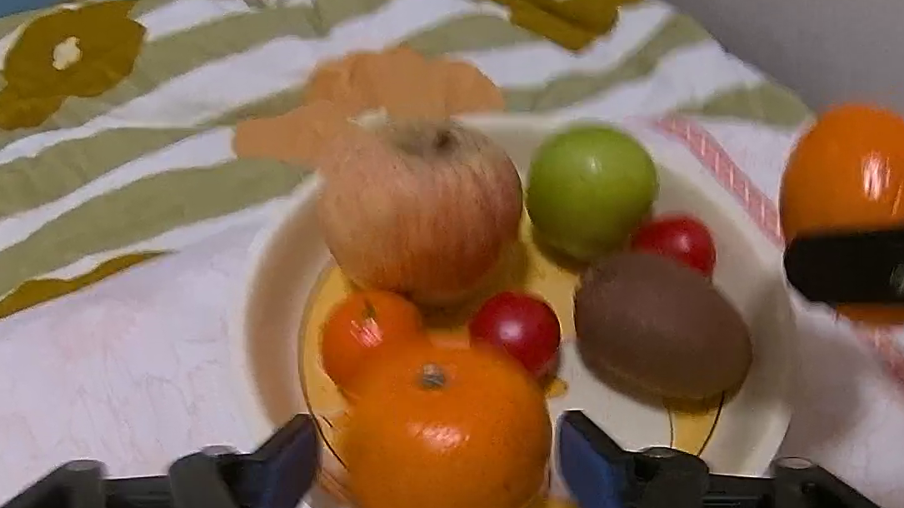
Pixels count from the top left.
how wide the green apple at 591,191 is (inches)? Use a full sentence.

From the image, the width of the green apple at 591,191 is estimated at 2.0 inches.

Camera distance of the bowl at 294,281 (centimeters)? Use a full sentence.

Measured from the camera, the bowl at 294,281 is 23.3 centimeters away.

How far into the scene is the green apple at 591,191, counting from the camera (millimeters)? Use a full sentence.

The green apple at 591,191 has a depth from the camera of 226 millimeters.

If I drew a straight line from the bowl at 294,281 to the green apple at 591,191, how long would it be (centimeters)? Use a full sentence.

Measured in 3D, the distance from the bowl at 294,281 to the green apple at 591,191 is 11.7 centimeters.

